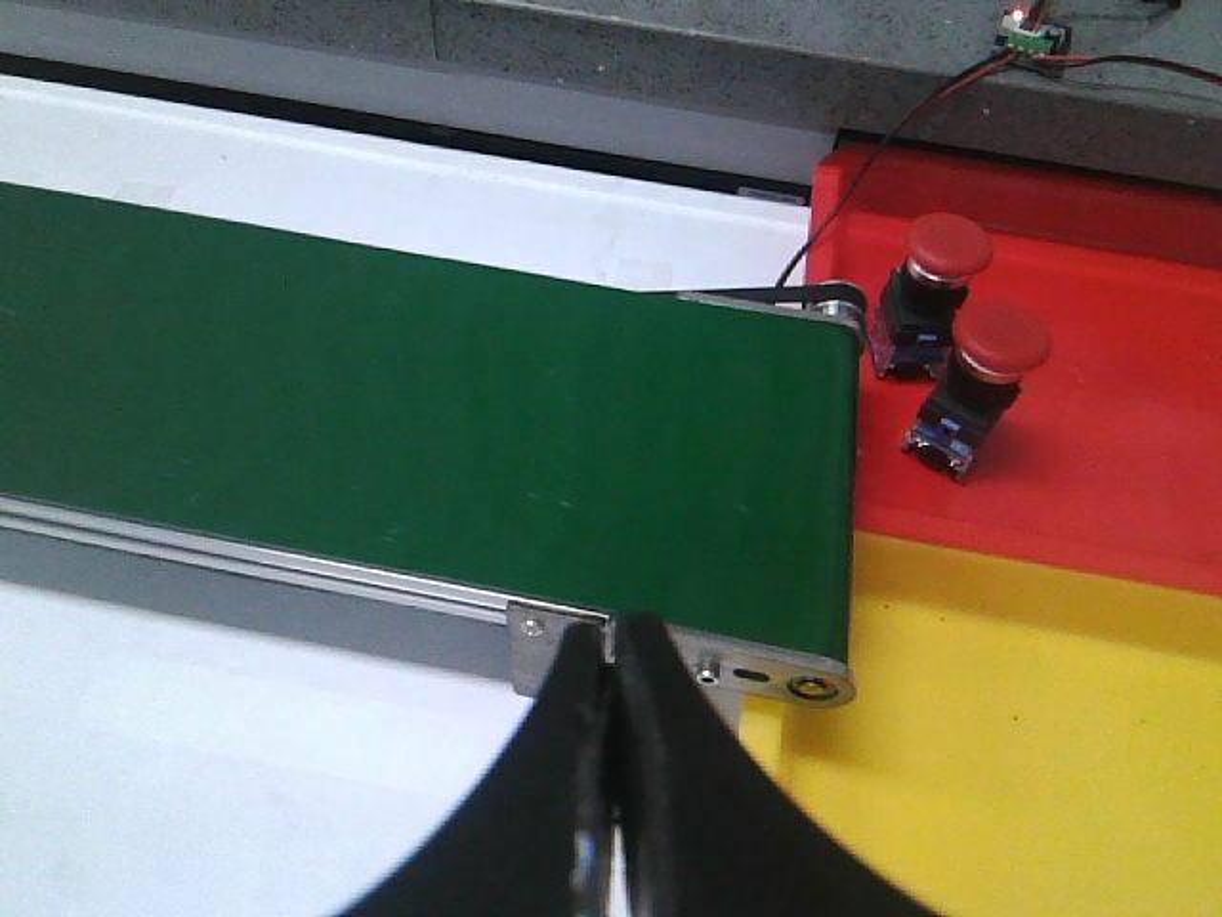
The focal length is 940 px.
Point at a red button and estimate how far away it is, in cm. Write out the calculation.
Pixel: (948, 243)
Edge pixels: (907, 232), (989, 259)
Apparent size = sqrt((989 - 907)^2 + (259 - 232)^2) = 86 px
Physical size: about 3.6 cm
Depth = focal length * physical size / apparent size = 940 * 3.6 / 86 = 39.3 cm
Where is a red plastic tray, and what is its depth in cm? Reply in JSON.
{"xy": [1096, 478], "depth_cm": 42.8}
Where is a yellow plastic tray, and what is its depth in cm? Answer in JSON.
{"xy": [1020, 763], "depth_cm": 34.7}
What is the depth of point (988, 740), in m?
0.35
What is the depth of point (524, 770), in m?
0.08
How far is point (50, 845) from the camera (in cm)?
31.8
